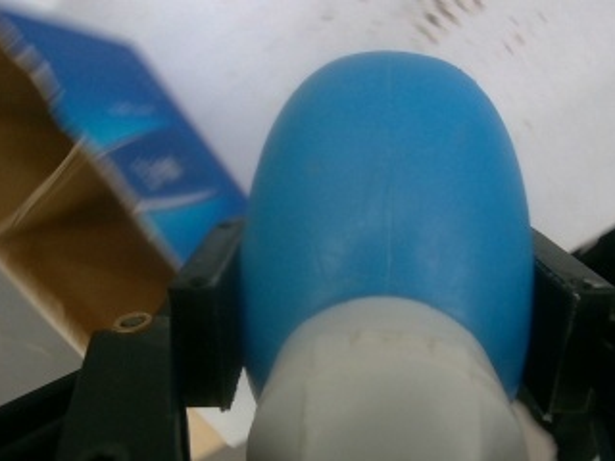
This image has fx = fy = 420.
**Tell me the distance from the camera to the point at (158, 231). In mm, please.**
Its depth is about 252 mm.

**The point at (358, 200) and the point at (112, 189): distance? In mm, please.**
Roughly 357 mm.

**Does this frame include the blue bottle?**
Yes

